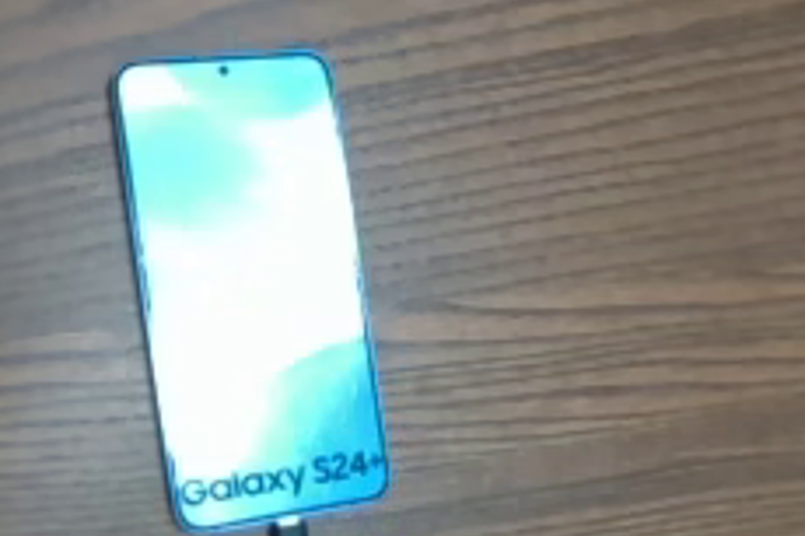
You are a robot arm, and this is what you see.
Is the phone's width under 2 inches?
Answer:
Nope.
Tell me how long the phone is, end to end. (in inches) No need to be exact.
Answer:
Roughly 6 inches.
